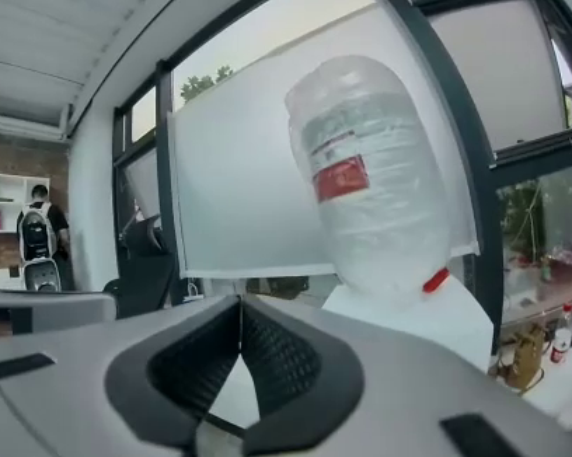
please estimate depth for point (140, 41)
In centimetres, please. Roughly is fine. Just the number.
98
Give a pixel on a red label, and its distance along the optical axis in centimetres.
(341, 177), 35 cm
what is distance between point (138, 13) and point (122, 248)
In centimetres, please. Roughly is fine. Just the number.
213
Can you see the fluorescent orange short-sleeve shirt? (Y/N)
N
